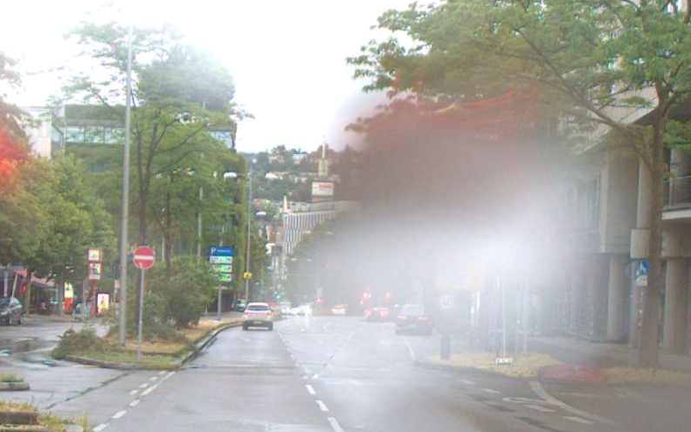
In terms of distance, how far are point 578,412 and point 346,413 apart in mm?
4961

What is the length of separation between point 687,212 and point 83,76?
21149 mm

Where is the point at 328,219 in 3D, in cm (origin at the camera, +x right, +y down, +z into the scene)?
(-52, 9, 4189)

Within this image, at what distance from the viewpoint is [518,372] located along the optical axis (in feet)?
123

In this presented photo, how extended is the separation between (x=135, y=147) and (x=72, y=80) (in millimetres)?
3444

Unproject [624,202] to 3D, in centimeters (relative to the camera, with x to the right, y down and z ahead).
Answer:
(1307, -56, 6693)

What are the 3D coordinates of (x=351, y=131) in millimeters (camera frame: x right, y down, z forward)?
(182, -2665, 47568)

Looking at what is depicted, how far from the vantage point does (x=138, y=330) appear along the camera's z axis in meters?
48.1

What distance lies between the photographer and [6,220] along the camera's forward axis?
259ft

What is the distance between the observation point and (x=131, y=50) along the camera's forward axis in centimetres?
4453

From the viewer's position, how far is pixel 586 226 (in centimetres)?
6865

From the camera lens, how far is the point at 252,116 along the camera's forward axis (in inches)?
1912

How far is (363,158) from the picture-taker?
138ft

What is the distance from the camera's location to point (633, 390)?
31.7m

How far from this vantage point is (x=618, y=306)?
67343mm

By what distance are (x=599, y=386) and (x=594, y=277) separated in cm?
4155

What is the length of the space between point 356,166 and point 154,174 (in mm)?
17482
